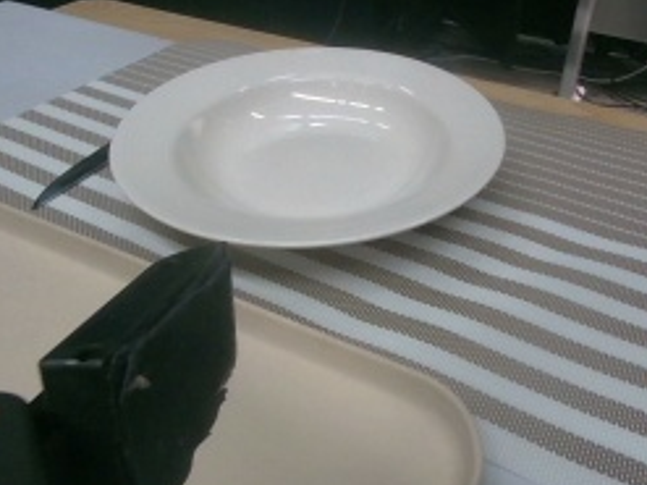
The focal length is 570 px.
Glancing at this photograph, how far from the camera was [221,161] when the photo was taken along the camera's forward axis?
0.343 metres

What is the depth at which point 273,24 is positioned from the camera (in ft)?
5.140

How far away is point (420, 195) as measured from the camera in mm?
281

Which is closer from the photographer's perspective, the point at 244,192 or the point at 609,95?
the point at 244,192

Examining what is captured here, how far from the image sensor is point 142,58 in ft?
1.611

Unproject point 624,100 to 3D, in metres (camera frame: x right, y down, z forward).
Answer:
(0.944, -0.445, 1.675)

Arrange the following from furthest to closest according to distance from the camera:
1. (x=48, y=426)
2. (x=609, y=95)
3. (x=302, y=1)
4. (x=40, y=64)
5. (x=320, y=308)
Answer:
(x=609, y=95)
(x=302, y=1)
(x=40, y=64)
(x=320, y=308)
(x=48, y=426)

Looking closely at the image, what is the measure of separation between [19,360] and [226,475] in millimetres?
106

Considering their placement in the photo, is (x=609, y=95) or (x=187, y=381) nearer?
(x=187, y=381)

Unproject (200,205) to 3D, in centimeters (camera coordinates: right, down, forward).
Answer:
(-5.8, -1.8, 28.6)

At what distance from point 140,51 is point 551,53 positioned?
5.991 ft

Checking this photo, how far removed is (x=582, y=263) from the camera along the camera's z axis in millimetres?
273

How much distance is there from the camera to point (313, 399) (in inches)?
8.74

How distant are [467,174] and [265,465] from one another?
0.547 feet

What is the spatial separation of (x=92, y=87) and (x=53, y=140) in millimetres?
76

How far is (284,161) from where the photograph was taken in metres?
0.347

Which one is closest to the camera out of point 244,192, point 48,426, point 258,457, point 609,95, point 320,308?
point 48,426

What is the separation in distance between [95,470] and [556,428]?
185 millimetres

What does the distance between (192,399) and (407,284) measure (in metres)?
0.199

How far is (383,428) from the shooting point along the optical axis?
21.0 centimetres

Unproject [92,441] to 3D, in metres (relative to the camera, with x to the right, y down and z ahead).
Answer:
(-0.025, 0.022, 0.066)

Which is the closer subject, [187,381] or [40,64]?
[187,381]

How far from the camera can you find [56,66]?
48.3 centimetres
